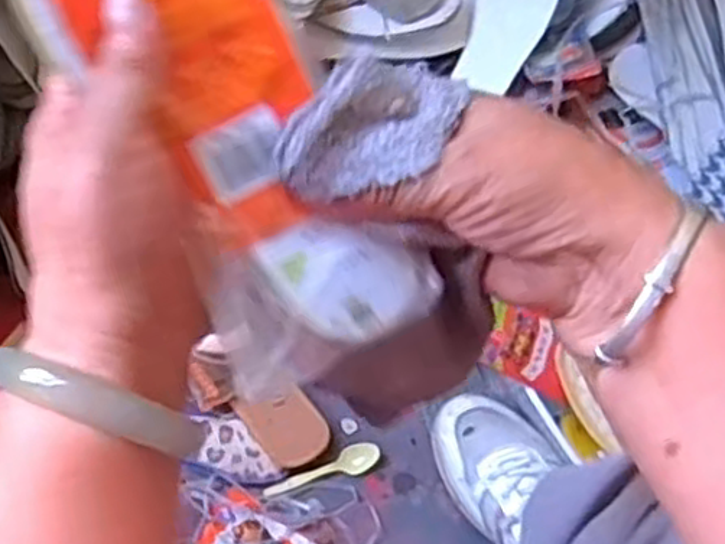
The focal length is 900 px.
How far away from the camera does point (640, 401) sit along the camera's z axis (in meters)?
0.316

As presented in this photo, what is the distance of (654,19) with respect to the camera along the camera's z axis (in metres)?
0.816

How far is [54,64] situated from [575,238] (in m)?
0.178

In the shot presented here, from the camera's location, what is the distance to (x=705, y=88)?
813 millimetres

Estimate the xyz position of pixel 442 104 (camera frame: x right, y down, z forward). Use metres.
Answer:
(0.026, -0.057, 0.318)

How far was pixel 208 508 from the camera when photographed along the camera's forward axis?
0.768 metres

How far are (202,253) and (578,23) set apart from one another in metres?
0.620

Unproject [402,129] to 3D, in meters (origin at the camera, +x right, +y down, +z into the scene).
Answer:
(0.012, -0.048, 0.311)

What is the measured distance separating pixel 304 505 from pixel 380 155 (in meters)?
0.546

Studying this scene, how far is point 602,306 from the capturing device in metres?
0.318

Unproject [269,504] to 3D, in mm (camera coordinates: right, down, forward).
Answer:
(-84, 205, 785)

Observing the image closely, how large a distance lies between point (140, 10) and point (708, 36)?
0.661 m

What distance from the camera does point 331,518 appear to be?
31.08 inches

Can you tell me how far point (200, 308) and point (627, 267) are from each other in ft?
0.457

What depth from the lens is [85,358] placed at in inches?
10.47

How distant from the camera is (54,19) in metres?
0.279

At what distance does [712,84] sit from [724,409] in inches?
22.99

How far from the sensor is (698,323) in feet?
0.978
